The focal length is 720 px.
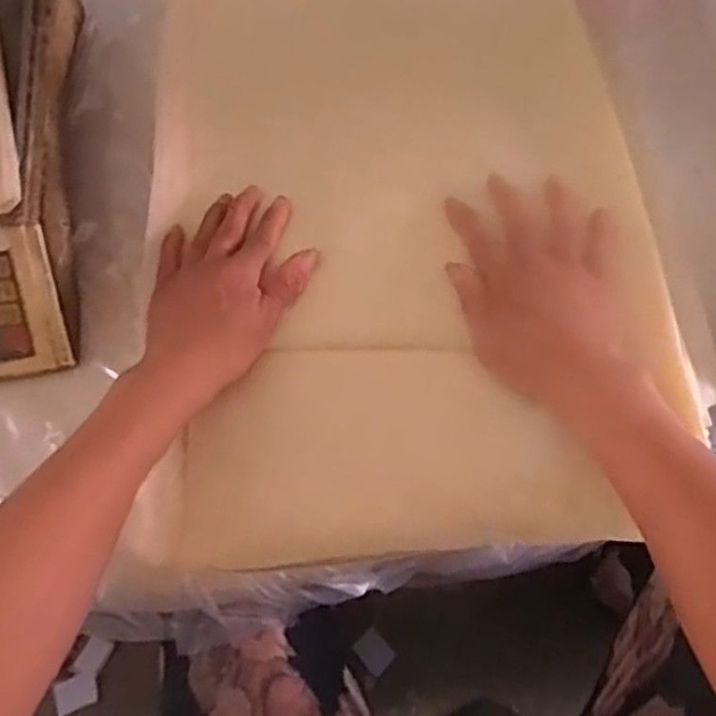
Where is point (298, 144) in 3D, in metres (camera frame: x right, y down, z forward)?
(-0.043, -0.163, 0.524)

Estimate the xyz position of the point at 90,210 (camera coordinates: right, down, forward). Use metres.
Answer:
(-0.199, -0.116, 0.552)

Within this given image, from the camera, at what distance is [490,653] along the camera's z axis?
863mm

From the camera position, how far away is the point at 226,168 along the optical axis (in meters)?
0.528

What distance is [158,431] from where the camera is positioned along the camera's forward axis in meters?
0.407

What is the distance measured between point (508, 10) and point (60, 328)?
415 mm

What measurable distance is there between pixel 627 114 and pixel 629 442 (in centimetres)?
26.8

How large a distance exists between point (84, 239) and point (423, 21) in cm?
31.5

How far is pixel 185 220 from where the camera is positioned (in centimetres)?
51.6

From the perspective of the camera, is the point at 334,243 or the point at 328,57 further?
the point at 328,57

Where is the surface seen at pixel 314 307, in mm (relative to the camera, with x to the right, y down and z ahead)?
(-27, -37, 469)

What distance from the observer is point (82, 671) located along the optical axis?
37.67 inches

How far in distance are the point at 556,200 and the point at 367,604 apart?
25.66 inches

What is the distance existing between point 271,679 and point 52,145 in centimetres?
39.6

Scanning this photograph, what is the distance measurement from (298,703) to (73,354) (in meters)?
0.283

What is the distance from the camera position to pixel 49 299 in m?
0.485

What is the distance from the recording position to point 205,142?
528 millimetres

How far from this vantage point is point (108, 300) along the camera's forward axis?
51.9 cm

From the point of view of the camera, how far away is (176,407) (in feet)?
1.357
